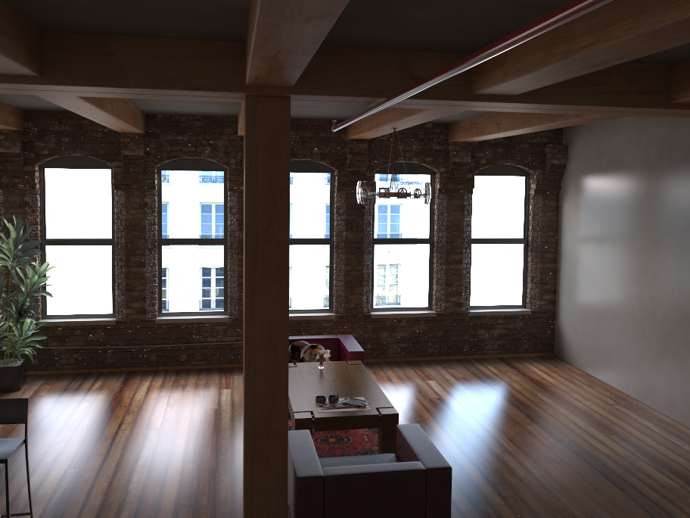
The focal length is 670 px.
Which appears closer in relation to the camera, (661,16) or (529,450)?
(661,16)

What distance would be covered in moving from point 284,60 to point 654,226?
19.2ft

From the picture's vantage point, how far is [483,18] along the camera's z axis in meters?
3.40

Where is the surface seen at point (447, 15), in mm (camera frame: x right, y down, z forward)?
(522, -1238, 3347)

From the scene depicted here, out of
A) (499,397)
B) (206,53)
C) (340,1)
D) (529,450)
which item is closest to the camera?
(340,1)

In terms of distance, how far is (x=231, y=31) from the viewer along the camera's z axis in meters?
3.80

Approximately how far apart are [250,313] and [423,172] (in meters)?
5.68

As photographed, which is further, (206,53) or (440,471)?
(440,471)

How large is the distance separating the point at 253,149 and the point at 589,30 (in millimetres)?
2205

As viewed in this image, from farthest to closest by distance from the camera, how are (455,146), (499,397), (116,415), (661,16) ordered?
(455,146)
(499,397)
(116,415)
(661,16)

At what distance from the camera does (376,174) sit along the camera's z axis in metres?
9.51

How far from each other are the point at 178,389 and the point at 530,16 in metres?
6.41

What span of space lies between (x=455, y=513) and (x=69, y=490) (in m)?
3.12

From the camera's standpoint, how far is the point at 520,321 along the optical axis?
9.92m

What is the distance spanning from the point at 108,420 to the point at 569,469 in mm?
4644

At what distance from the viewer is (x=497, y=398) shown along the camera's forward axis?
802 centimetres

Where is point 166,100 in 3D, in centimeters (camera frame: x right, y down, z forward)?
(-192, -171, 718)

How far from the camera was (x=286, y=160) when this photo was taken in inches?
171

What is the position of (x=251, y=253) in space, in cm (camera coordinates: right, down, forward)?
(-61, -4, 438)

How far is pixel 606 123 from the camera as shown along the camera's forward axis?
852 centimetres

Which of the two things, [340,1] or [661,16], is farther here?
[661,16]

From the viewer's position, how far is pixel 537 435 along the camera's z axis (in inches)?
270

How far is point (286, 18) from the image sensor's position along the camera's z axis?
2393mm
